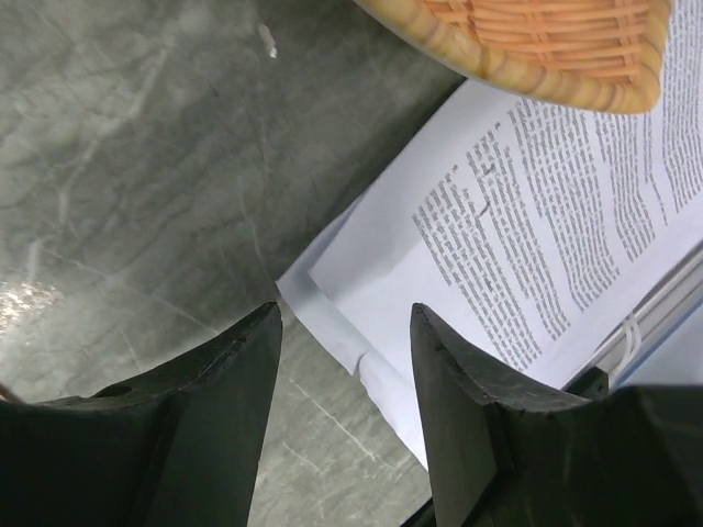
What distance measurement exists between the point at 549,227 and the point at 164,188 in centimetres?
19.0

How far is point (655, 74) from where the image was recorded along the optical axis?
5.88 inches

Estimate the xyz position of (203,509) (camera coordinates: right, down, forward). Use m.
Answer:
(-0.029, 0.047, 0.080)

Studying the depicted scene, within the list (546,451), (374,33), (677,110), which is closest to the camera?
(546,451)

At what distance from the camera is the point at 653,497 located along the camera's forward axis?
0.03 meters

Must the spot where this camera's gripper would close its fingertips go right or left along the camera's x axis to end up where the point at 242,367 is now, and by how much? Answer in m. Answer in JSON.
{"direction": "left", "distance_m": 0.022}

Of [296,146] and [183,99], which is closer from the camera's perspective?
[183,99]

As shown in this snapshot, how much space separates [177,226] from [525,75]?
114 millimetres

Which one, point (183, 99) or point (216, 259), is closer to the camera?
point (183, 99)

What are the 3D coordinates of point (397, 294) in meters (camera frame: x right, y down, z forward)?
(0.016, 0.015, 0.190)

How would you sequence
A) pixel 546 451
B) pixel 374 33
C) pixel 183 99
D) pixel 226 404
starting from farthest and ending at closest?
pixel 374 33 → pixel 183 99 → pixel 226 404 → pixel 546 451

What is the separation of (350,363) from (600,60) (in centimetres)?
15.0

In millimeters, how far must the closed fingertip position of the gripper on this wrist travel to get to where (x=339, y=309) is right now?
27

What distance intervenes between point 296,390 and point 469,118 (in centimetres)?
13.2

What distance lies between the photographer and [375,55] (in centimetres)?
14.0

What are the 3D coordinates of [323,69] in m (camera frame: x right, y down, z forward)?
(-0.011, -0.060, 0.134)

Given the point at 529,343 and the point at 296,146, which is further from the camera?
the point at 529,343

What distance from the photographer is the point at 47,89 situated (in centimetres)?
10.2

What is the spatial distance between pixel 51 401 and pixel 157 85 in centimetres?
9.9

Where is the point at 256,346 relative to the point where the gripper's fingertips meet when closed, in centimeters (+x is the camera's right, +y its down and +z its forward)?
(-2.2, 0.4, -3.5)

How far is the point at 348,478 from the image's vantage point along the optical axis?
227mm

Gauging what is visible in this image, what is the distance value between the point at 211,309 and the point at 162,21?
8.6 centimetres

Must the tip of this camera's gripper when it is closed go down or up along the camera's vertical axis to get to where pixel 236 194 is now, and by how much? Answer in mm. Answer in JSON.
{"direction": "up", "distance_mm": 39}

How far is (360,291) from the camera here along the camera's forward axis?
17.8 cm

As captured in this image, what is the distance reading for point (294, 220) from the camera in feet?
0.49

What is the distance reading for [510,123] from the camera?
0.600ft

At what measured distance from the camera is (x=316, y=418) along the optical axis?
0.20m
